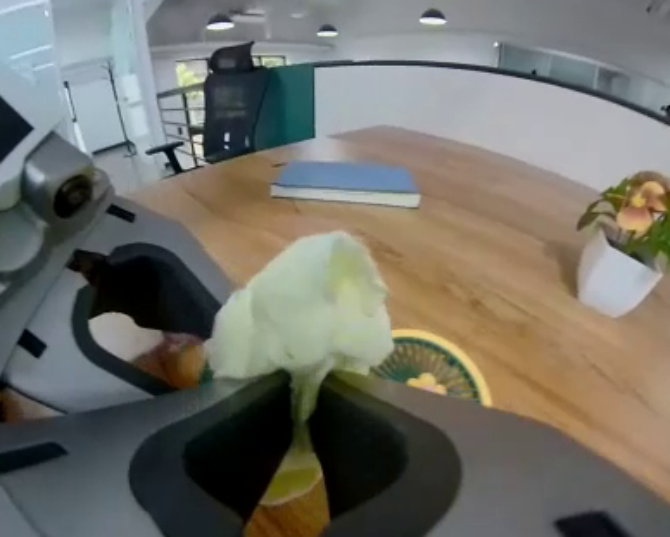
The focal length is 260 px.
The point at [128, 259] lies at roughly 9.6 centimetres from the camera.
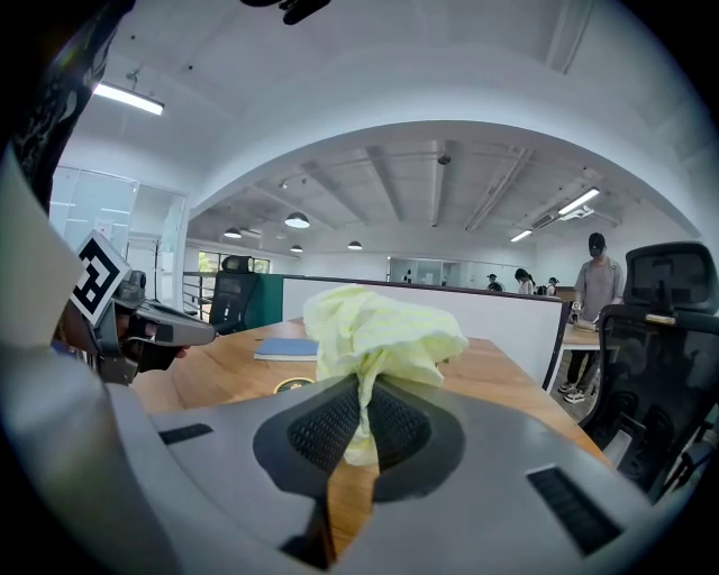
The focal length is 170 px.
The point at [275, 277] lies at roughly 131.6 centimetres from the camera.
